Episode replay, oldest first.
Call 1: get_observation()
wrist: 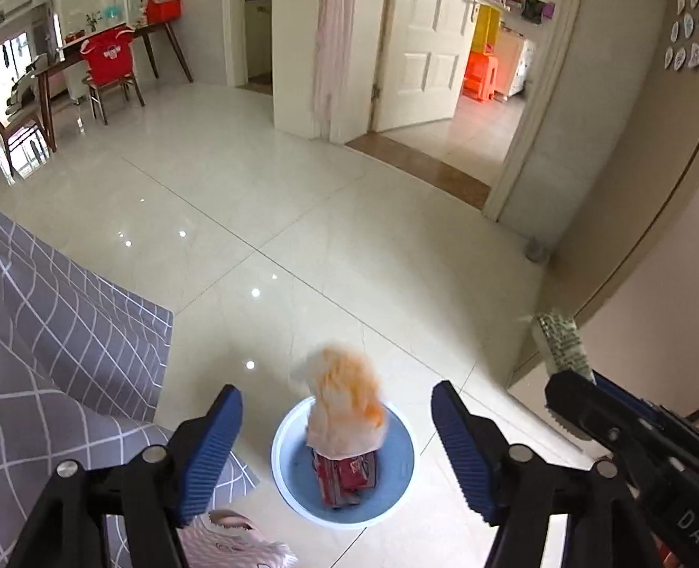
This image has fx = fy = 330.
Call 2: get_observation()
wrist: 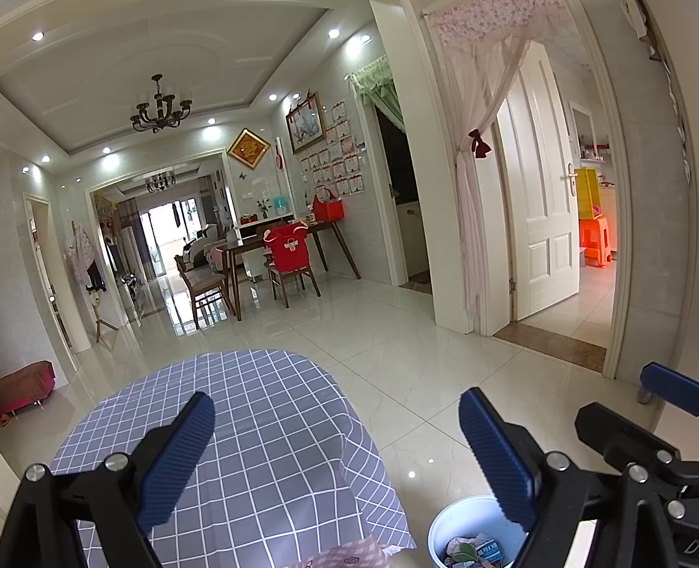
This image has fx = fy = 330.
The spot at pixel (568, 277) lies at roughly 2.06 m from the camera.
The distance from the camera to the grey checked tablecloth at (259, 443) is 0.38 m.
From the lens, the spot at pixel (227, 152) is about 4.24 m away.
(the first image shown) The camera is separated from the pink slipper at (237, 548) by 0.35 m.
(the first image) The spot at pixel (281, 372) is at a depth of 0.80 m.
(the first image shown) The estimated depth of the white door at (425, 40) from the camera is 1.39 m.
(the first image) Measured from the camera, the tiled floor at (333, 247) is 1.10 m away.
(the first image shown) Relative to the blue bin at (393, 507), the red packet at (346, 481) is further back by 0.18 m.
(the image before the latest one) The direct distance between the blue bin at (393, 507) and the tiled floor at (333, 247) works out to 0.84 m.
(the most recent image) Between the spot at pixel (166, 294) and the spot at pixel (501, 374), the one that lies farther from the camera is the spot at pixel (166, 294).
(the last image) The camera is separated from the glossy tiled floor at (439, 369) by 1.66 m.
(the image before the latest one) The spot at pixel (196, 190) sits 1.24 m from the camera.
